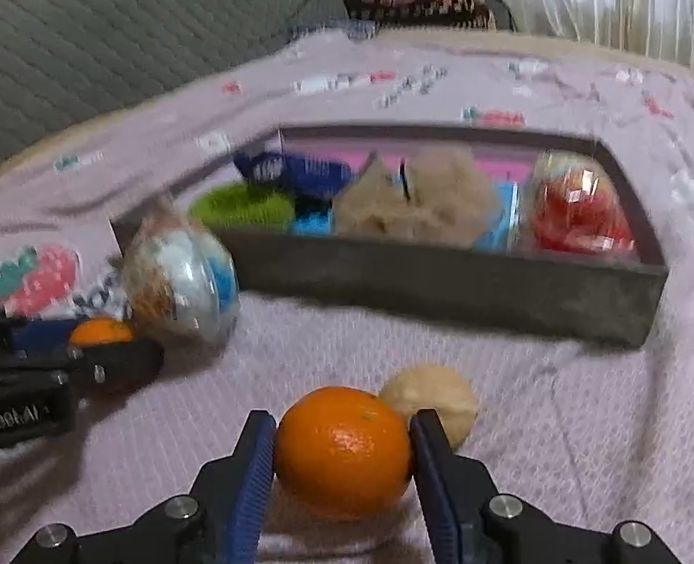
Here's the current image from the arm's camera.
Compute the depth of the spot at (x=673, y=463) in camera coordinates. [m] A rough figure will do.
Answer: Around 0.11 m
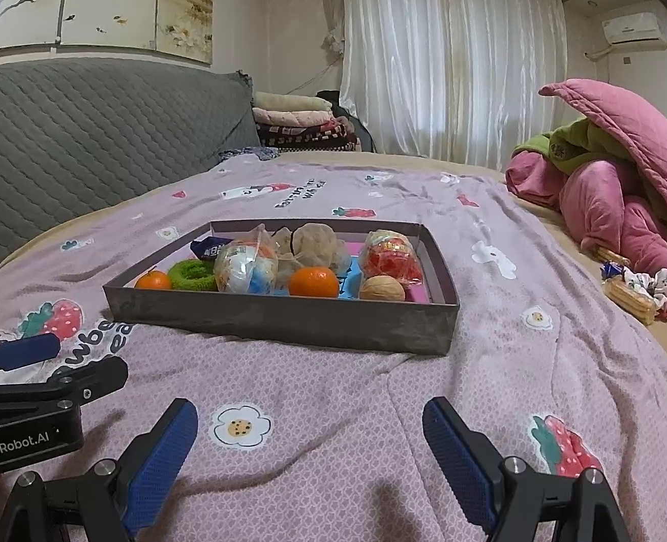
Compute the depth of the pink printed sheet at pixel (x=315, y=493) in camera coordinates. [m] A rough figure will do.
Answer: Around 0.12 m
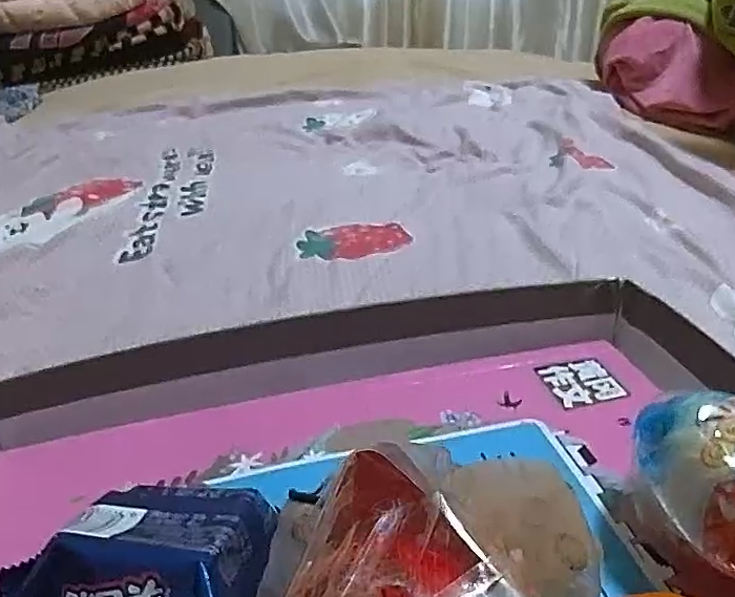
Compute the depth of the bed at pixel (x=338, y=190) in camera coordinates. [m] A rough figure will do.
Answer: Around 0.51 m
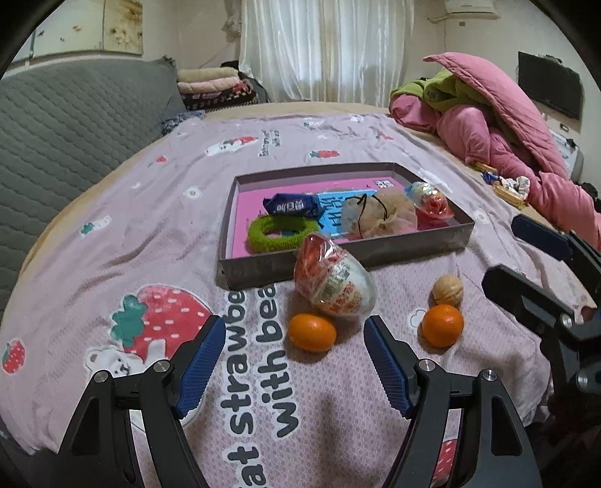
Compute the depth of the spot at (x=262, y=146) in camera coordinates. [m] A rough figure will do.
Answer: Around 0.56 m
